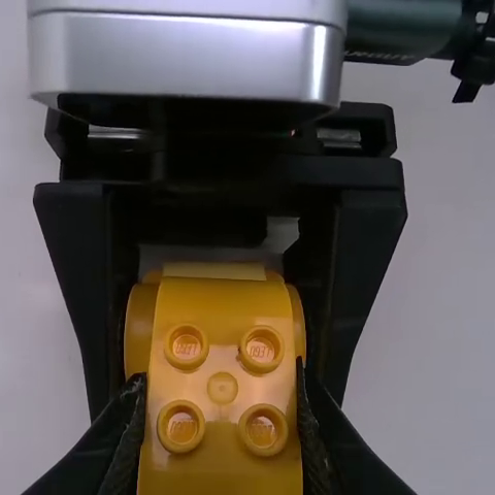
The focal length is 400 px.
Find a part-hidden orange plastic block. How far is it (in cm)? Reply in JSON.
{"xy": [217, 339], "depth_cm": 9.1}
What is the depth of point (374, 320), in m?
0.158
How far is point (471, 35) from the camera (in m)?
0.083
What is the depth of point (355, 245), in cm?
10.6
